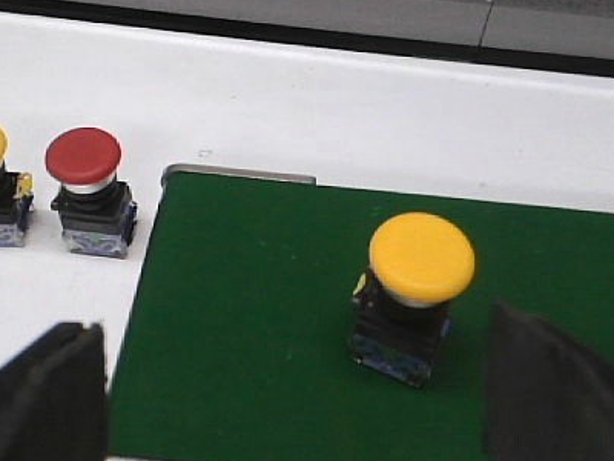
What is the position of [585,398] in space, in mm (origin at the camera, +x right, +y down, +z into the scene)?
(33, 20, 92)

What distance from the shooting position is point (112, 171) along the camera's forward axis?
0.38 m

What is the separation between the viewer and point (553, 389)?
0.10 metres

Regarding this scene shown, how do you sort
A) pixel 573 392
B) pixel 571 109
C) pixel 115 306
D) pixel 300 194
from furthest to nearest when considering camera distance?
pixel 571 109
pixel 115 306
pixel 300 194
pixel 573 392

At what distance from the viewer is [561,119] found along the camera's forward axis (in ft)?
1.72

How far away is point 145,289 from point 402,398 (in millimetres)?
126

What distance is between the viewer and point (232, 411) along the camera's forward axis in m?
0.32

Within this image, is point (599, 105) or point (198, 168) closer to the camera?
point (198, 168)

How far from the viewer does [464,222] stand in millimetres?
380

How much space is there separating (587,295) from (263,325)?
0.15 meters

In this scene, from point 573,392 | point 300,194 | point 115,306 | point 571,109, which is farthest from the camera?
point 571,109

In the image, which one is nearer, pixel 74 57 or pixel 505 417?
pixel 505 417

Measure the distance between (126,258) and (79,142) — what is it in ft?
0.26

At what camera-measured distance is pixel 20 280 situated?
0.42 meters

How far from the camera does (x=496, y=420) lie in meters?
0.12

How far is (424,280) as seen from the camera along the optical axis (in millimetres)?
270

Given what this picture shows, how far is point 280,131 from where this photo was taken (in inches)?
19.79

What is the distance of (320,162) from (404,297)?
0.23 meters

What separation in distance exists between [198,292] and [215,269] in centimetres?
1.4

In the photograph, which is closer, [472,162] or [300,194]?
[300,194]

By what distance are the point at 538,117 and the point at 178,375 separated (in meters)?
0.33

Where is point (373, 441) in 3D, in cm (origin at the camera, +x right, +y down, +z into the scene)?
(2.7, 8.5, 31.0)

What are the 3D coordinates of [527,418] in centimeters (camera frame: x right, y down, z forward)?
(3.1, 2.6, 10.7)
